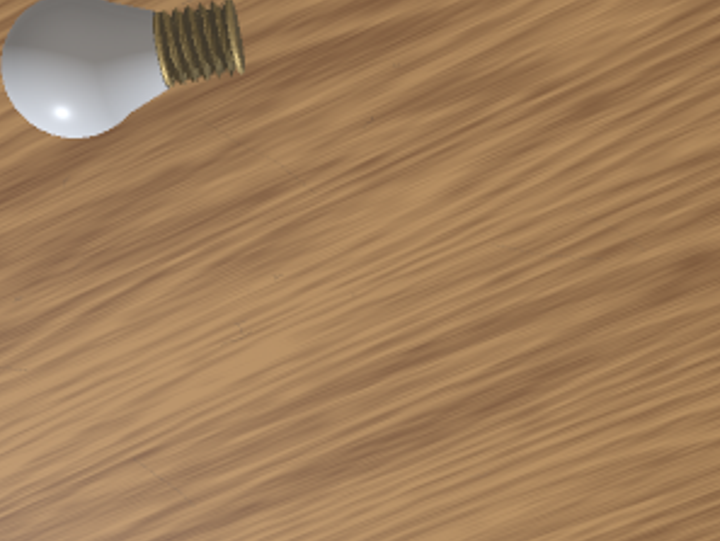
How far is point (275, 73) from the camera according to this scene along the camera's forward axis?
24.6 centimetres

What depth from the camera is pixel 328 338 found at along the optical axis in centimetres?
27.1

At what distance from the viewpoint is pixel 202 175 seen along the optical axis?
254 mm

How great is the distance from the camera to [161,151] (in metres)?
0.251

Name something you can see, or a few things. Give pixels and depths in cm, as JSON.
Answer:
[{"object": "bulb", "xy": [110, 59], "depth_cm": 21.9}]

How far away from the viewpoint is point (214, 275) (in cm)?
26.3

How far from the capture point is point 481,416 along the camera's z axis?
0.925 feet

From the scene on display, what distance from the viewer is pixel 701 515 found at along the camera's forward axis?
0.972 feet
